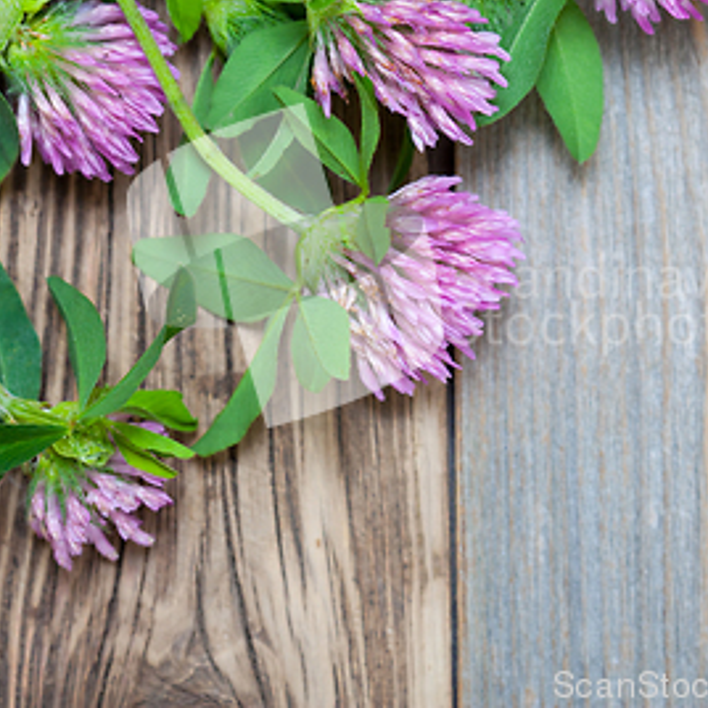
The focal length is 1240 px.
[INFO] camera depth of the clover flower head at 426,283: 15.5 centimeters
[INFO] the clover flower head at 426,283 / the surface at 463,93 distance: 2.4 centimeters
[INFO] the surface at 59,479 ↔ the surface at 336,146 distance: 5.7 centimeters
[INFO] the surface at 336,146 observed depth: 16.1 centimeters
